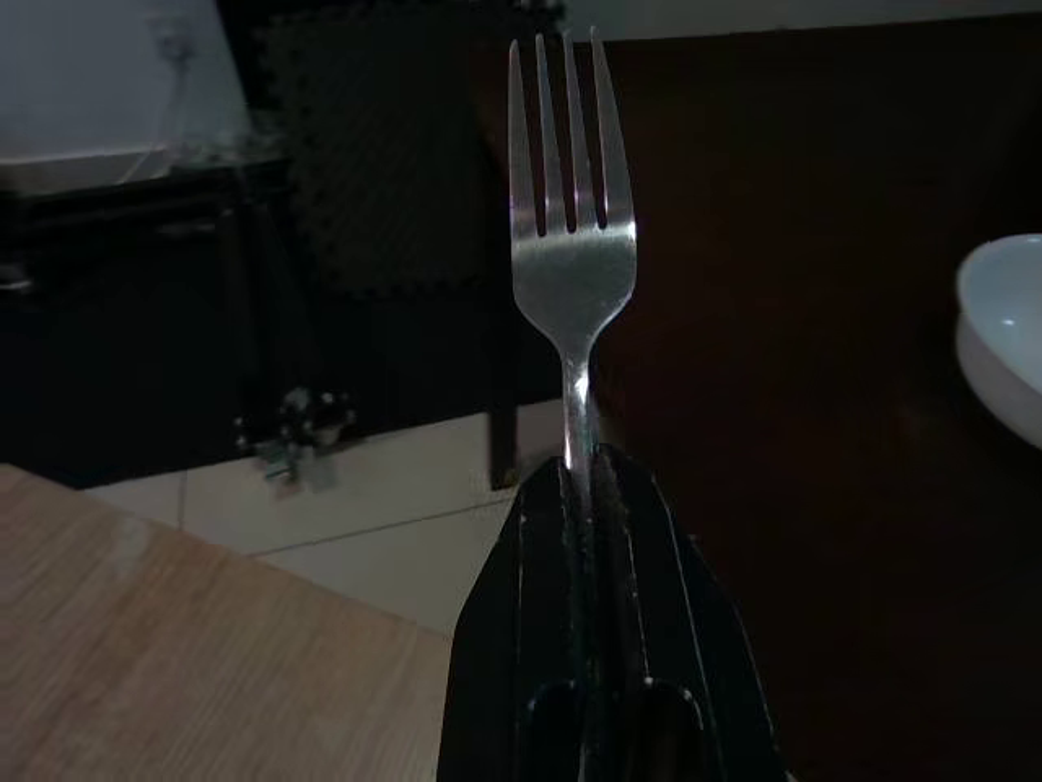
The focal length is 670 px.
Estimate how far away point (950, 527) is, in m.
0.326
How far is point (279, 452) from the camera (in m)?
1.014
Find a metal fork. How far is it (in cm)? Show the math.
Pixel: (573, 276)
Endpoints: (514, 276), (636, 272)
Size in the image = sqrt((636 - 514)**2 + (276 - 272)**2) = 122 px
Physical size ~ 2.3 cm
Depth = focal length * physical size / size in the image = 670 * 2.3 / 122 = 12.6 cm
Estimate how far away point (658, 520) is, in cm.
8.5
